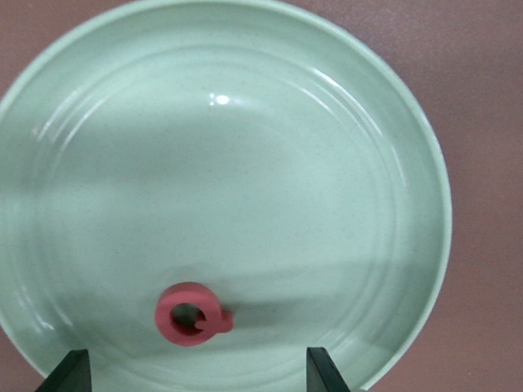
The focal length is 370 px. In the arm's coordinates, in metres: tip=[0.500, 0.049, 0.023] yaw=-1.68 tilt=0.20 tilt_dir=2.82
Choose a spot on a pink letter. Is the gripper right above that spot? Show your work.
Pink letter: at (192, 315)
Going straight down, the gripper lands at: (201, 333)
Gap right in the image ≈ -0.005 m
Gap up in the image ≈ 0.007 m
Image right, in the arm's axes = (cos(yaw), sin(yaw)) = (cos(-1.68), sin(-1.68)) = (-0.109, -0.994)
Image up, in the arm's axes = (-sin(yaw), cos(yaw)) = (0.994, -0.109)
Move = gap right * image right + gap up * image up = -0.005 * (-0.109, -0.994) + 0.007 * (0.994, -0.109) = (0.008, 0.004) m
Target = tip + move = (0.500, 0.049) + (0.008, 0.004) = (0.508, 0.053) m
Length of the move = sqrt(0.008^2 + 0.004^2) = 0.009 m
Lined up (within 0.02 m)? 0.009 < 0.02, so yes
